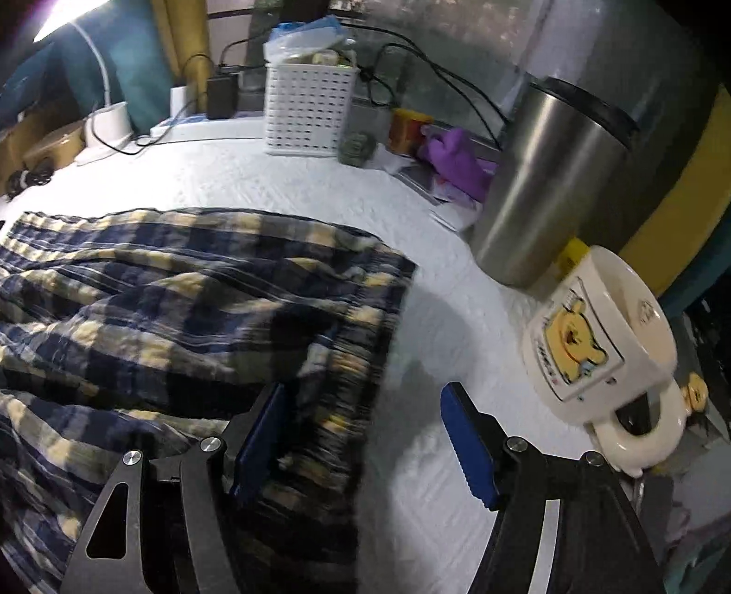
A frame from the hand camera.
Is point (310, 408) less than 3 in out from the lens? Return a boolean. false
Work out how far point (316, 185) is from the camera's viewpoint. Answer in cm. Approximately 25.4 cm.
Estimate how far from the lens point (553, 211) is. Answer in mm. The depth is 154 mm.
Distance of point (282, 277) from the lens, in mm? Looks like 140 mm.
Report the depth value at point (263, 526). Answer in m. The depth is 0.071 m.
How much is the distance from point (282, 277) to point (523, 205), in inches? They're about 6.3 in apart.
